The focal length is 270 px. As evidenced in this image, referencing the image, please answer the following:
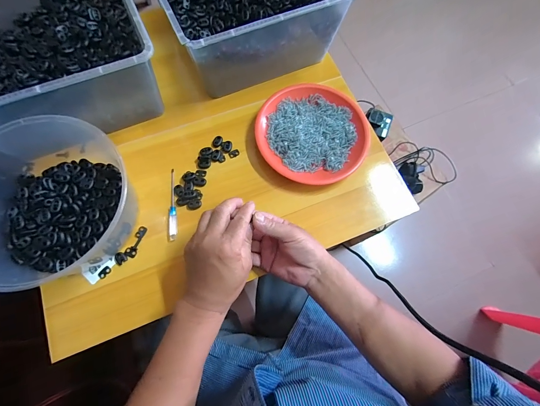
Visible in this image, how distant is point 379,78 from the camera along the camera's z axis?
1.969m

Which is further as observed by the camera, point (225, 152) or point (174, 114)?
point (174, 114)

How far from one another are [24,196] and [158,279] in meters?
0.243

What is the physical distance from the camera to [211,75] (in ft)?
1.458

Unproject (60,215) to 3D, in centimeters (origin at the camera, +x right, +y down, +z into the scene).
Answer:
(-31.2, 1.9, 40.1)

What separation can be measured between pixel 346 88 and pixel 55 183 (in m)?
0.533

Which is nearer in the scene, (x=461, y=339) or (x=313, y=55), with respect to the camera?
(x=313, y=55)

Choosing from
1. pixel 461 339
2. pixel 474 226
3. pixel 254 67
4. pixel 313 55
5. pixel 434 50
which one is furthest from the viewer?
pixel 434 50

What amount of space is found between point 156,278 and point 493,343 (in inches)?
40.58

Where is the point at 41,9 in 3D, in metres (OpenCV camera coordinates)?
(-0.408, -0.346, 0.481)

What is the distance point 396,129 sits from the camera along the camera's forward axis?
0.806m

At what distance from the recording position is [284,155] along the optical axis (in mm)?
470

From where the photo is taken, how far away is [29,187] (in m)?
0.421

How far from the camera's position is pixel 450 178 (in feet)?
2.549

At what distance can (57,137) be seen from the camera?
1.440ft

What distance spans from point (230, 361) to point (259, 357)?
0.050m

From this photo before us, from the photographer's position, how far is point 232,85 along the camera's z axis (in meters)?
0.482

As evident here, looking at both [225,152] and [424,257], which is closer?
[225,152]

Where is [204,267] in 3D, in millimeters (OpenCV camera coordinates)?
(-78, 77, 321)

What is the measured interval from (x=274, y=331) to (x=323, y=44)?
21.11 inches

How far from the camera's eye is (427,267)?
3.049 feet

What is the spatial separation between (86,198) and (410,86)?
1960 millimetres

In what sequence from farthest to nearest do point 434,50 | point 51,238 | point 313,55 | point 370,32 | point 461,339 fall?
point 370,32
point 434,50
point 461,339
point 313,55
point 51,238
